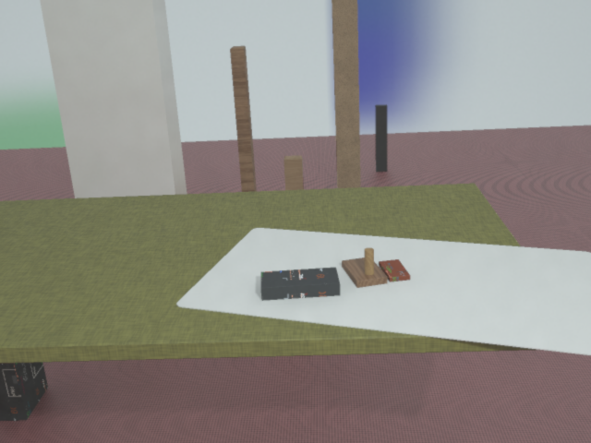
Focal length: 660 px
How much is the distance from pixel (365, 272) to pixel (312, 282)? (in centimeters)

9.8 cm.

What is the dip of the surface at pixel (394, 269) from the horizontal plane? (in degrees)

0 deg.

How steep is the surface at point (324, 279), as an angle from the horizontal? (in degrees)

1 deg.

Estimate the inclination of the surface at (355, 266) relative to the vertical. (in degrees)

90 deg.

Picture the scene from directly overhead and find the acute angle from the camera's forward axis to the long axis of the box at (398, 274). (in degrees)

7 deg.

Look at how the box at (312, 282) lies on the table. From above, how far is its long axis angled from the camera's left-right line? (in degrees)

2 deg.

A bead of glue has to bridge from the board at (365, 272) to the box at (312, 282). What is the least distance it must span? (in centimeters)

2.2 cm.

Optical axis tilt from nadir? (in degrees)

69 deg.

